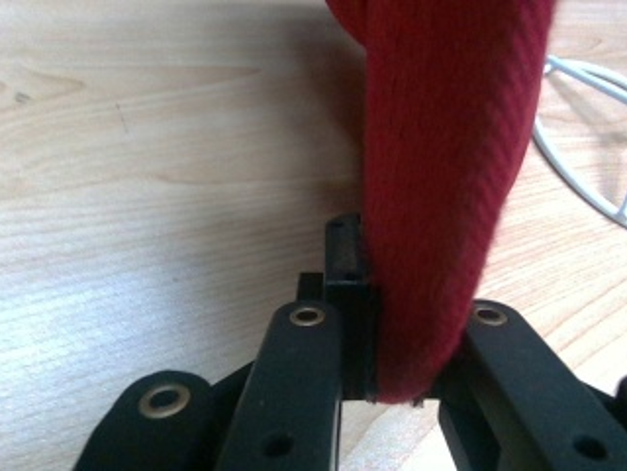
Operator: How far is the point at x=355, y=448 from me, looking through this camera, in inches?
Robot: Looks like 4.9 inches.
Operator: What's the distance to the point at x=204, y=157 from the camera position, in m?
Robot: Estimated at 0.164 metres.
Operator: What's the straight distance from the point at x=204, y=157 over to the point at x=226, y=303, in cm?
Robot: approx 5.9 centimetres
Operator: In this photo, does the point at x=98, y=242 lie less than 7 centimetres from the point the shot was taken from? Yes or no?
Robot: No
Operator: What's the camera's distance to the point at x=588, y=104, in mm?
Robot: 254 millimetres from the camera.
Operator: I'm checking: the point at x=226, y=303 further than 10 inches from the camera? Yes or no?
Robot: No
